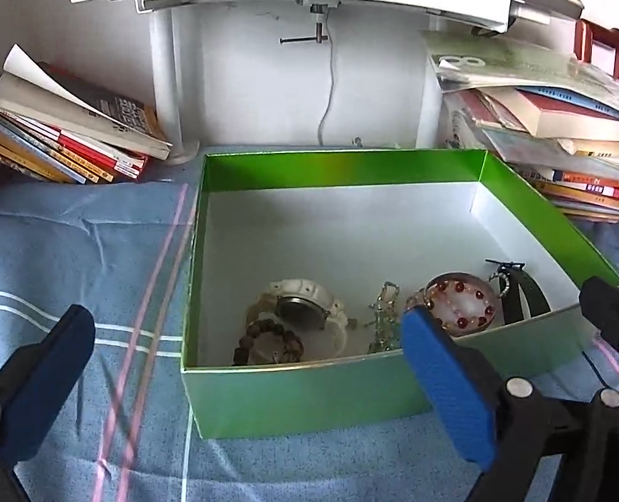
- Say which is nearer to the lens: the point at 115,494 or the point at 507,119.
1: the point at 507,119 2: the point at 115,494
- 2: the point at 115,494
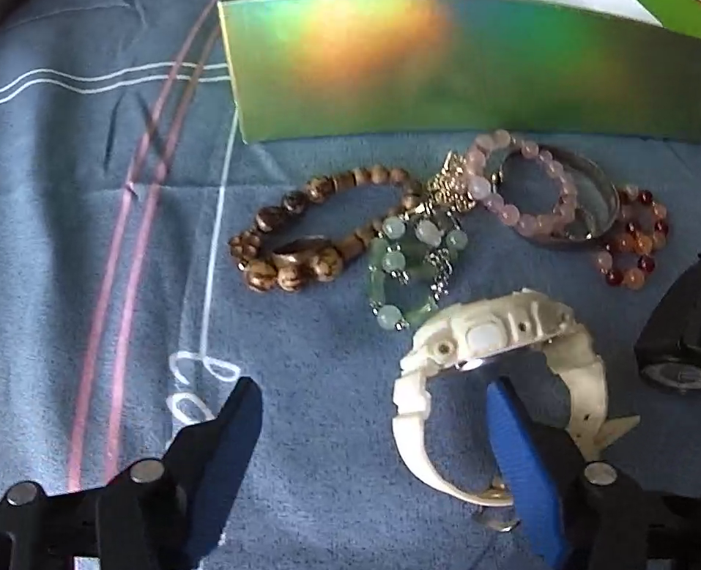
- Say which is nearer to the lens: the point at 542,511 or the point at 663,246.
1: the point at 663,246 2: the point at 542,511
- 2: the point at 542,511
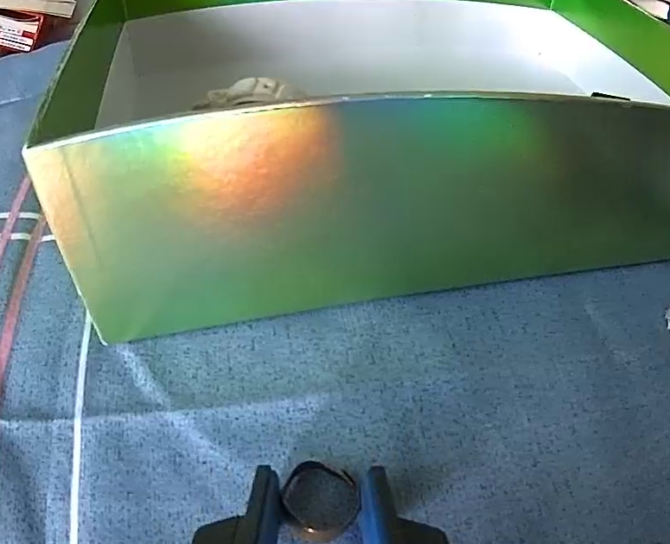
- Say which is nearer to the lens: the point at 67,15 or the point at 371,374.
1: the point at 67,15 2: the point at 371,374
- 2: the point at 371,374
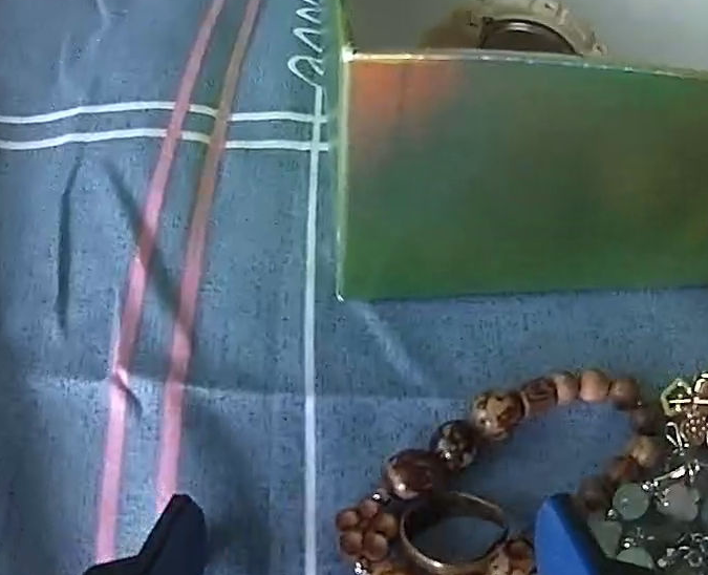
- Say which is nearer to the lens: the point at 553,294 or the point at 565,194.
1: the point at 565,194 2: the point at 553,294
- 1: the point at 565,194
